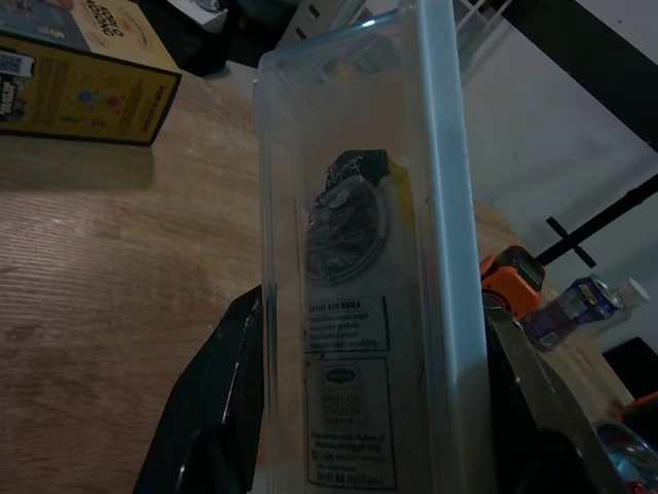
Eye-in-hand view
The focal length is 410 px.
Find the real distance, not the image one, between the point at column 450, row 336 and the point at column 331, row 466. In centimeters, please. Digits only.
3.9
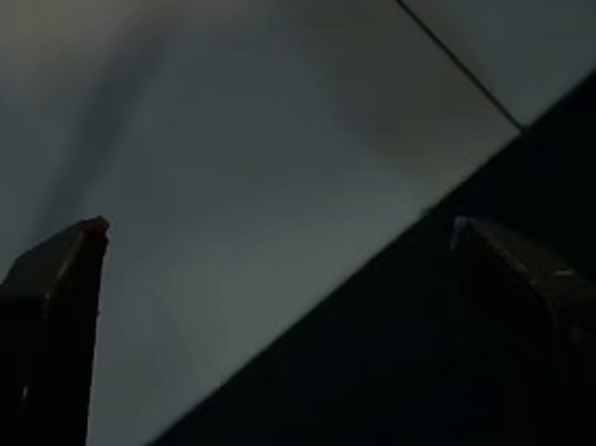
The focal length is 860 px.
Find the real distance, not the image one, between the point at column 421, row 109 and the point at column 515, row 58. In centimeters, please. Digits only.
7.1
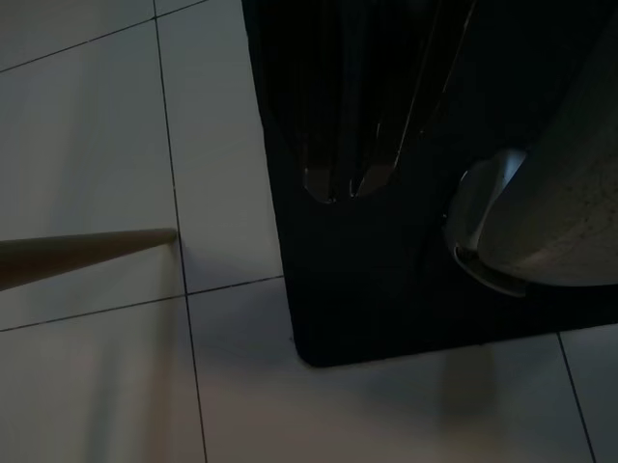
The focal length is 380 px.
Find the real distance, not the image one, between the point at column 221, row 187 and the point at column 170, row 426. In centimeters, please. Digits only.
39.3
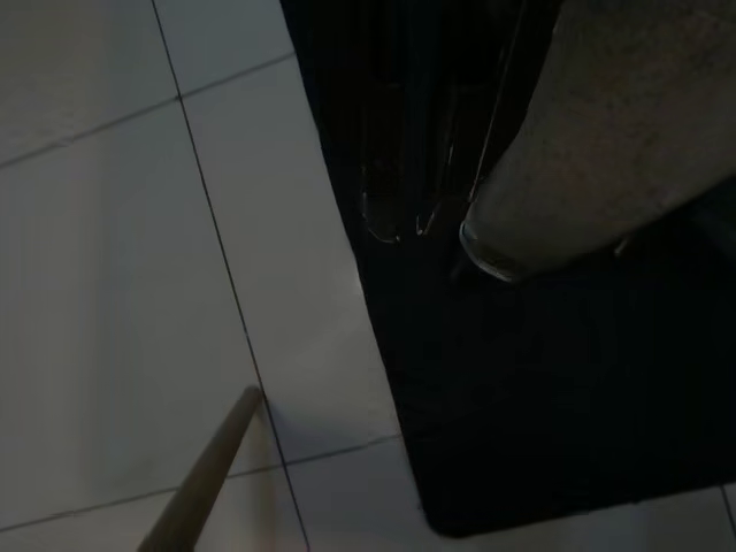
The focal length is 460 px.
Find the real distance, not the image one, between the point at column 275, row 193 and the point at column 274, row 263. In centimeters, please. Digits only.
9.4
